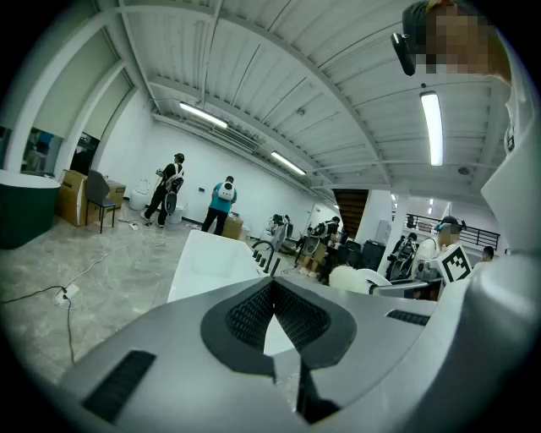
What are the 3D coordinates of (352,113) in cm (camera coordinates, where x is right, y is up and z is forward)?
(107.6, 136.7, 126.9)

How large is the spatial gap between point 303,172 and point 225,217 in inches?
93.03

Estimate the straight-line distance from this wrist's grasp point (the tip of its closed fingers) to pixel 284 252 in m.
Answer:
4.109

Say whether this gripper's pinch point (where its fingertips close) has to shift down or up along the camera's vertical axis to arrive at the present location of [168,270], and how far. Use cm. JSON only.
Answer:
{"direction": "down", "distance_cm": 59.6}

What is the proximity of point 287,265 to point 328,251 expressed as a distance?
1.034 meters

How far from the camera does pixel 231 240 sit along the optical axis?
1628 mm

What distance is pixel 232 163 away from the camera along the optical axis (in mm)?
3650

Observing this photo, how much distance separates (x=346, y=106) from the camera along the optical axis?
1.199 meters

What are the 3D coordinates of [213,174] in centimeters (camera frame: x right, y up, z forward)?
(-169.4, 120.4, 345.3)

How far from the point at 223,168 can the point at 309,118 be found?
2711 millimetres

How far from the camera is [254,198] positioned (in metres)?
4.171

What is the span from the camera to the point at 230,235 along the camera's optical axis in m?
3.177

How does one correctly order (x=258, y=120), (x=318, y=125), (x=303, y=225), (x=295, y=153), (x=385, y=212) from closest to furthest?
(x=318, y=125), (x=258, y=120), (x=295, y=153), (x=385, y=212), (x=303, y=225)

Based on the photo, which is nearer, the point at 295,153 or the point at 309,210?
the point at 295,153

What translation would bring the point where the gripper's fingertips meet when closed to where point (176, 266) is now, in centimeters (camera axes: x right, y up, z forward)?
(-122.6, -60.1, 124.2)

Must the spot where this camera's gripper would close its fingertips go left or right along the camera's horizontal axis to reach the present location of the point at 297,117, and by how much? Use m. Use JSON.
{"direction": "right", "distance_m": 0.453}

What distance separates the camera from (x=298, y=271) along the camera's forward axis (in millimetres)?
2905

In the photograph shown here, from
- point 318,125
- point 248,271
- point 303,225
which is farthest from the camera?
point 303,225

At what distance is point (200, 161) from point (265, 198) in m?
2.339

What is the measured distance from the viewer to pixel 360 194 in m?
3.478

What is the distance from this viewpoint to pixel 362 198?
11.503 feet

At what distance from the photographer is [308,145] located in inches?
103.88

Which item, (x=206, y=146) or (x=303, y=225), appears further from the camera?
(x=303, y=225)

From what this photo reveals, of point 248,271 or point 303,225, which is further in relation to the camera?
point 303,225

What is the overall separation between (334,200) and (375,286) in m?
5.523

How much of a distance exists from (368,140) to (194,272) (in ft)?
9.910

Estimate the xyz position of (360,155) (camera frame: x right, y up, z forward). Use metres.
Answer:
(1.831, 1.250, 2.178)
